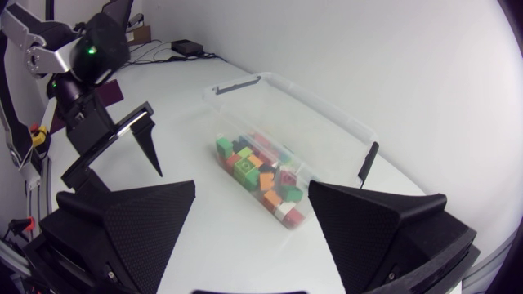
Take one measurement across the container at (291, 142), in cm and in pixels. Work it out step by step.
Actual span ≈ 23.2 cm
Opposite edges: (241, 184), (319, 97)
Apparent span = √((319 − 241)² + (184 − 97)²) = 117 px
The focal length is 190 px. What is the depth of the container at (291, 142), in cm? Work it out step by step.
Depth = focal length × actual span ÷ apparent span = 190 × 23.2 ÷ 117 = 37.7 cm
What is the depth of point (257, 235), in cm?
30.0
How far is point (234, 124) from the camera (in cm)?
25.9
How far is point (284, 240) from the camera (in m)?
0.298
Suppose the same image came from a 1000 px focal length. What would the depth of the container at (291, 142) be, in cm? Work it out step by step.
Depth = focal length × actual span ÷ apparent span = 1000 × 23.2 ÷ 117 = 198.3 cm
